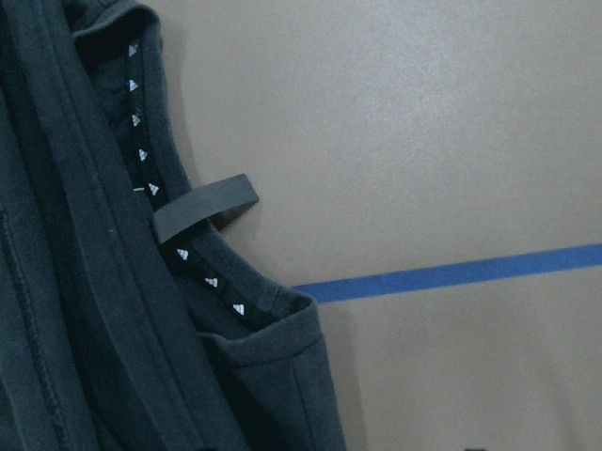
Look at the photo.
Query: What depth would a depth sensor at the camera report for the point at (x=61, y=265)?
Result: 20.2 cm
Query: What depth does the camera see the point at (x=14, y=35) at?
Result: 22.1 cm
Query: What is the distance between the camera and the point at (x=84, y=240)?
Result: 20.1 cm
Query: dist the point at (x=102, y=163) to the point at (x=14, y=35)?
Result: 8.5 cm
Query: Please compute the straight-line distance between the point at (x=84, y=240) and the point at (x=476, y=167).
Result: 19.0 cm
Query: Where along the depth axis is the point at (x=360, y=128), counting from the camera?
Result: 22.3 cm
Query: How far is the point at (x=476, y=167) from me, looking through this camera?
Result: 21.4 cm
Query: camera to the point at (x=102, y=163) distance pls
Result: 21.0 cm
